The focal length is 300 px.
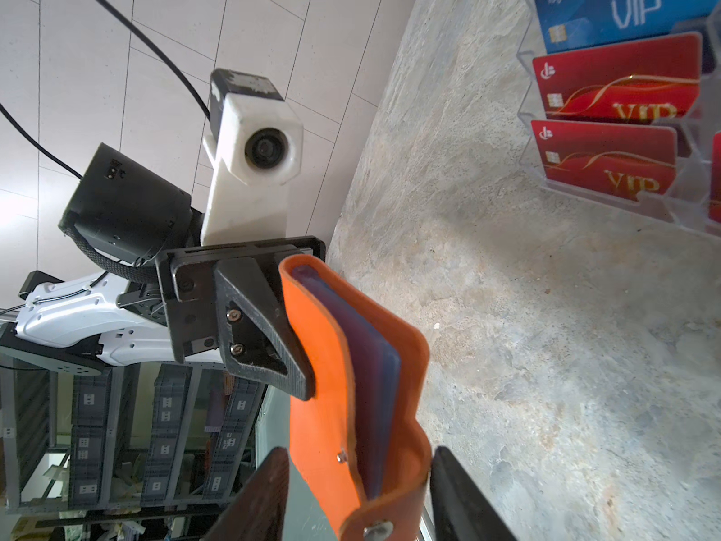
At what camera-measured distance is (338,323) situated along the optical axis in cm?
10.0

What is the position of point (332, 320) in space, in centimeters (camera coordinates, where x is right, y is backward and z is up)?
(-0.9, -10.0, -1.6)

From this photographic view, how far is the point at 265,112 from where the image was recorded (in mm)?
137

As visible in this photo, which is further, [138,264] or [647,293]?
[138,264]

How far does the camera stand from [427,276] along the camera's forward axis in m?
0.354

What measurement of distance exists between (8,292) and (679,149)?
1004 mm

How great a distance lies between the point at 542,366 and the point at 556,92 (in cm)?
16.9

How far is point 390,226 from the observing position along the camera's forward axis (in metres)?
0.466

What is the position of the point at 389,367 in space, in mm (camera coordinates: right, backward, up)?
(9, -91, -28)

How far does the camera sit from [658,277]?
17.3cm

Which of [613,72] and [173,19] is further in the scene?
[173,19]

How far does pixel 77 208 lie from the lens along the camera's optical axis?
18.2cm

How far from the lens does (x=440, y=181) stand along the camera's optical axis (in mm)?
377

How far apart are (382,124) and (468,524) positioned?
0.600 meters

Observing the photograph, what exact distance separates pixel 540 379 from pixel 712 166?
0.140 metres

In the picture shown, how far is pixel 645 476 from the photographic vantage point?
0.506 ft

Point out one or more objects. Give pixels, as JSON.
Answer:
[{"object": "clear acrylic tiered stand", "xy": [680, 210]}]

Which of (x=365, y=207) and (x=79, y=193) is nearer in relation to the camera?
(x=79, y=193)
